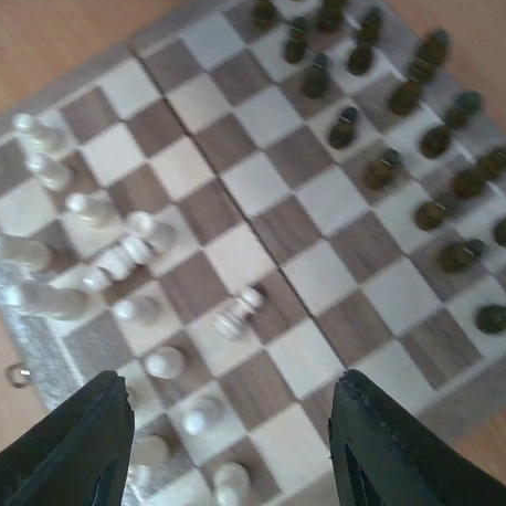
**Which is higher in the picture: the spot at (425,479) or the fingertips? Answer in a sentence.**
In the picture, the fingertips appear higher than the spot at (425,479).

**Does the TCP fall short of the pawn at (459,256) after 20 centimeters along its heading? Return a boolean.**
false

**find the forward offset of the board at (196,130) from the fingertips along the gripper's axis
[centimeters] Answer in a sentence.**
The approach depth from the fingertips to the board at (196,130) is about 18.1 centimeters.

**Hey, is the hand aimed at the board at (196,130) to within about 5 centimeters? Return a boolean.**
true

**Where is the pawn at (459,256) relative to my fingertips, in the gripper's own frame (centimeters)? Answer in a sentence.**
Move 10.7 centimeters to the right, 2.3 centimeters down and 10.9 centimeters forward.

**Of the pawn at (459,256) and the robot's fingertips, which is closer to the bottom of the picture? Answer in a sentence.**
The robot's fingertips are closer to the bottom edge than the pawn at (459,256).

